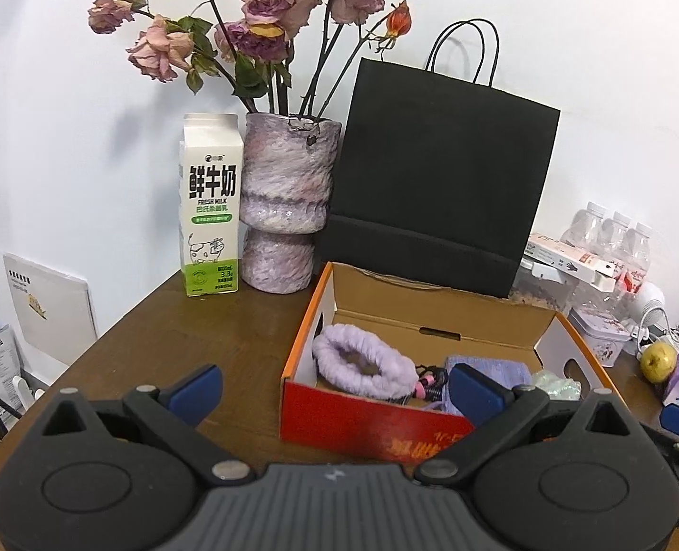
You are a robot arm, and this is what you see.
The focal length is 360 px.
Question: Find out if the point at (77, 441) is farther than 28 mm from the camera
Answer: yes

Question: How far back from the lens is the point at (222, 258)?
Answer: 436 mm

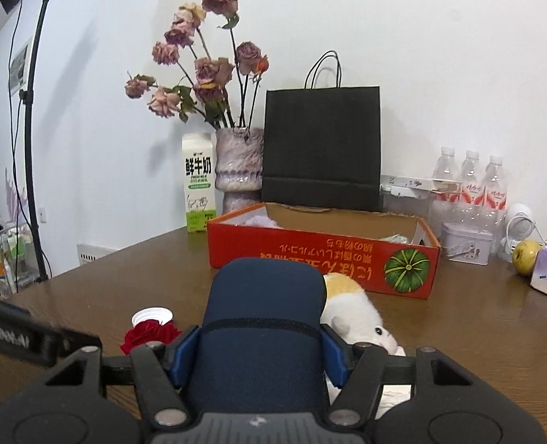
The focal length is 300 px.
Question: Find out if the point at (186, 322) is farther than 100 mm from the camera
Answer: yes

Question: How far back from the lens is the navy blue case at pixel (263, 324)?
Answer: 119 mm

